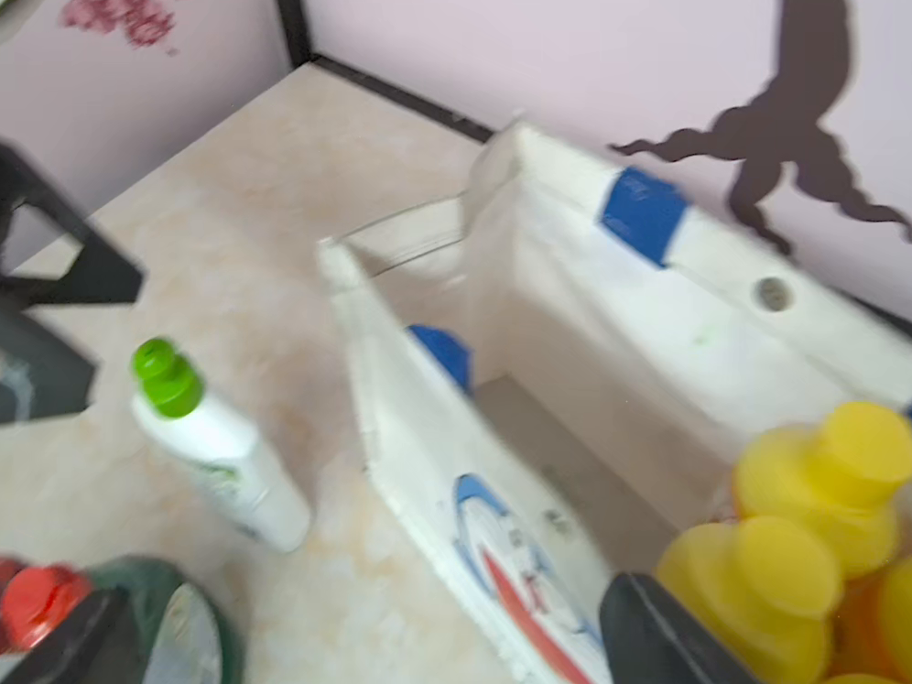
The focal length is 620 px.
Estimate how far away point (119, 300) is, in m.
0.270
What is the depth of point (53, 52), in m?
0.656
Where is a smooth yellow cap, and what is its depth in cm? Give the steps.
Location: (788, 565)
Opposite edges: (763, 601), (809, 532)
Size in pixels = √((809 - 763)² + (601 - 532)²) = 83 px
Physical size ≈ 2.6 cm
Depth = focal length × physical size / size in pixels = 620 × 2.6 / 83 = 19.4 cm
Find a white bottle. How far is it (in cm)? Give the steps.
Location: (208, 435)
Opposite edges: (191, 473), (248, 418)
Size in pixels = √((248 - 191)² + (473 - 418)²) = 79 px
Physical size ≈ 4.6 cm
Depth = focal length × physical size / size in pixels = 620 × 4.6 / 79 = 36.1 cm
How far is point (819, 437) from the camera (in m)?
0.217
